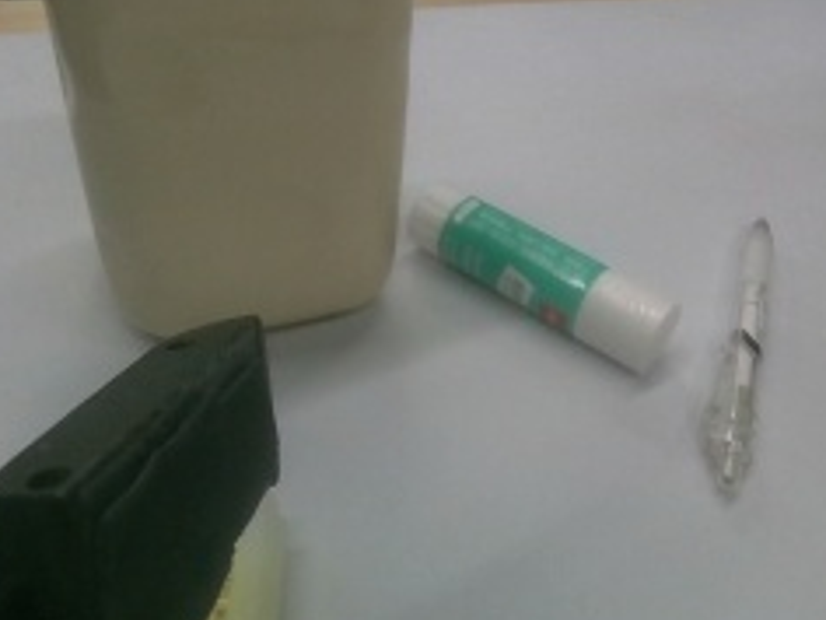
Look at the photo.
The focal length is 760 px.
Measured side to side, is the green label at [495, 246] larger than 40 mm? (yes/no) no
